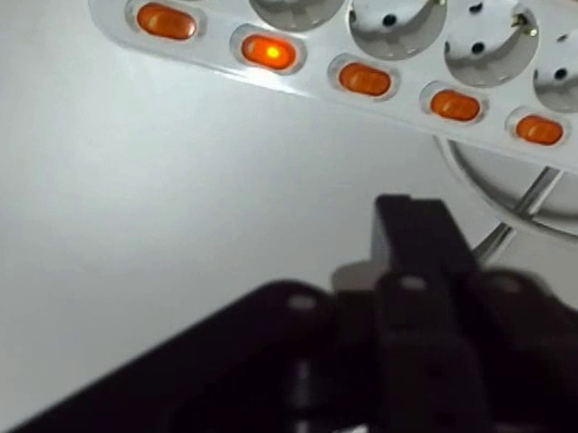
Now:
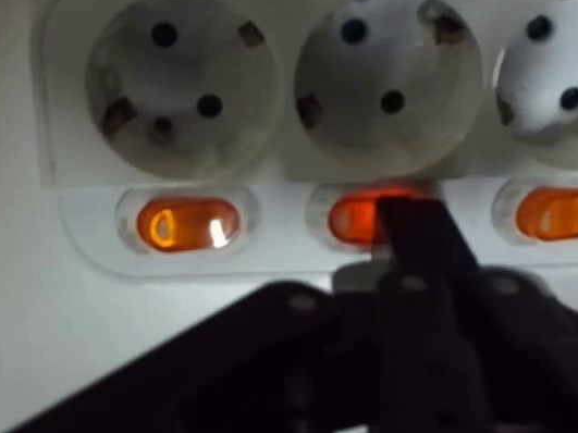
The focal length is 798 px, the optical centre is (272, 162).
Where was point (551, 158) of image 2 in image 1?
[367, 48]
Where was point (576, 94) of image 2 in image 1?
[392, 18]
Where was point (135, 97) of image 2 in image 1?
out of view
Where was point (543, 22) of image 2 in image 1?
out of view
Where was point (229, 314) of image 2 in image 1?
on the gripper
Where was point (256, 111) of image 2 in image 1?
out of view
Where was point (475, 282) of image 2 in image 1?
on the gripper
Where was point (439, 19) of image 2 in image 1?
out of view
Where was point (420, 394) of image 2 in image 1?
on the gripper
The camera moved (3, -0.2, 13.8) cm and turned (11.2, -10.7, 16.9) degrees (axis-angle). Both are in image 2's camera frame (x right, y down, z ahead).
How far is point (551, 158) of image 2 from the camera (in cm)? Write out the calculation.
Match in image 1: (367, 48)
Lens distortion: small
Corrected for the turn = (367, 48) rotated by (-11.2, 10.7, -16.9) degrees = (504, 156)
Parallax in x = 504 - 551 = -47 px
Pixels from centre = 504 - 272 = 232 px
Depth = (focal length · move right - pixels from centre · move ahead) / parallax = (798 · 3 - 232 · 13.8) / (-47) = (2394 - 3201.6) / (-47) = -807.6 / (-47) = 17.2 cm
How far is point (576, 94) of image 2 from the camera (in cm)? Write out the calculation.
Match in image 1: (392, 18)
Lens distortion: small
Corrected for the turn = (392, 18) rotated by (-11.2, 10.7, -16.9) degrees = (519, 120)
Parallax in x = 519 - 576 = -57 px
Pixels from centre = 519 - 272 = 247 px
Depth = (focal length · move right - pixels from centre · move ahead) / parallax = (798 · 3 - 247 · 13.8) / (-57) = (2394 - 3408.6) / (-57) = -1014.6 / (-57) = 17.8 cm
